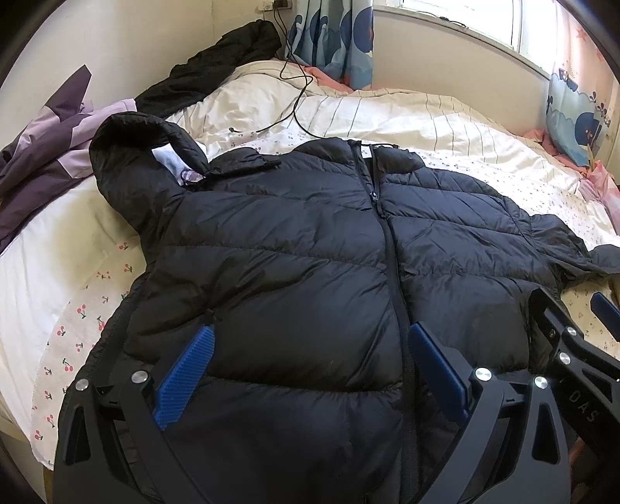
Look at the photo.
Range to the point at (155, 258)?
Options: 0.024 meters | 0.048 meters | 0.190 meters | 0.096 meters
0.190 meters
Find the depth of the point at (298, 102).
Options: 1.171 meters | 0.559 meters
0.559 meters
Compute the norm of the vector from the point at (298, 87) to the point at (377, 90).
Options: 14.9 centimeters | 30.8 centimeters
30.8 centimeters
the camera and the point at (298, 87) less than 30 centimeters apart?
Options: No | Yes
No
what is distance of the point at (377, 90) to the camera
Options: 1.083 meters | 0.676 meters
0.676 meters
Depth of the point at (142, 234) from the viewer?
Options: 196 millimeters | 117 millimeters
196 millimeters
